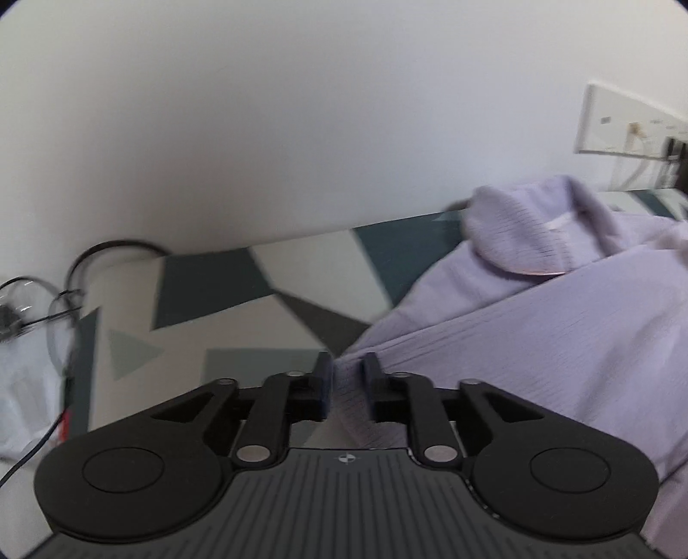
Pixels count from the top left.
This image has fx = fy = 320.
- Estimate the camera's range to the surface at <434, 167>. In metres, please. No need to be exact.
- 0.29 metres
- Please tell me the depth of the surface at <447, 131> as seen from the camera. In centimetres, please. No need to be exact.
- 26 centimetres
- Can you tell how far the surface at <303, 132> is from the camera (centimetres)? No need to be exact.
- 24 centimetres
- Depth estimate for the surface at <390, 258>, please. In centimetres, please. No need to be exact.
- 27 centimetres
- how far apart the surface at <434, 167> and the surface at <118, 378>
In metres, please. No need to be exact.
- 0.33 metres
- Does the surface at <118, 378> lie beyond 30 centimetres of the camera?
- No
